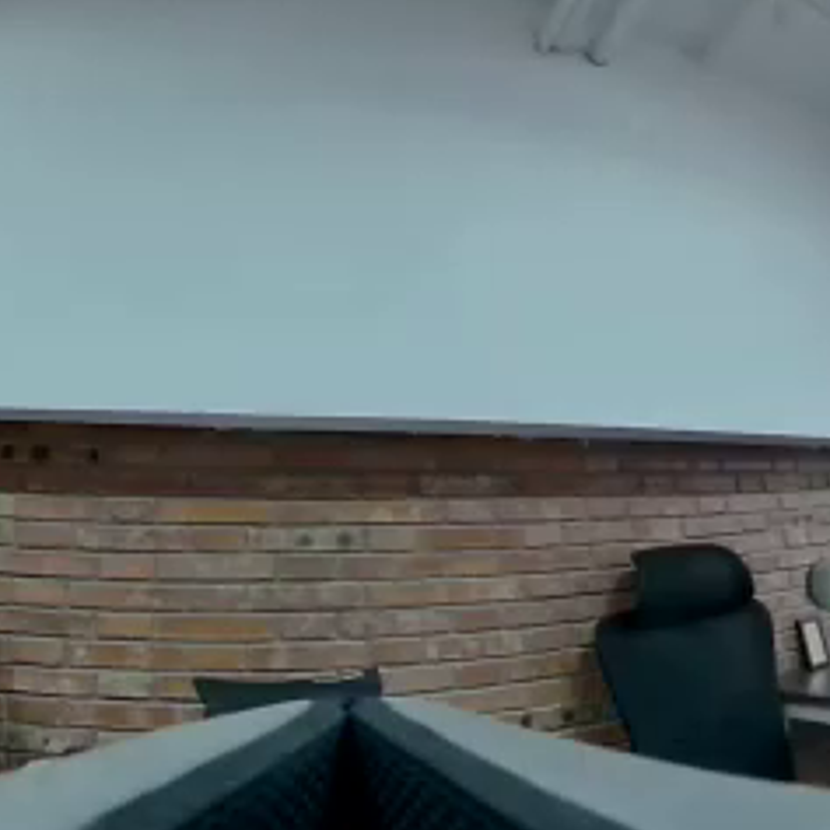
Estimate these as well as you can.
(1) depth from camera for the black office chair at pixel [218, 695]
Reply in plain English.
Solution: Approximately 732 millimetres.
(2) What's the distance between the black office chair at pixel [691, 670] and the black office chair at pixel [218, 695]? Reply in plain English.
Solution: Roughly 991 millimetres in a straight line.
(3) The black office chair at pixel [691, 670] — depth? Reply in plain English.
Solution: That's 998 millimetres.
